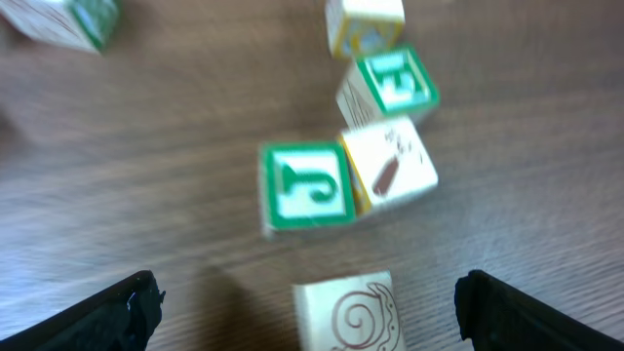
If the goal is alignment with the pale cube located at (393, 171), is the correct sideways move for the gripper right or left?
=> right
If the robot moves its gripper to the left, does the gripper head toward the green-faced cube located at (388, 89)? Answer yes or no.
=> No
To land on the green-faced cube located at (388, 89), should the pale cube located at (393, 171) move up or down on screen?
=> up
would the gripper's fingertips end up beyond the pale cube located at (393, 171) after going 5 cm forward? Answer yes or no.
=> Yes
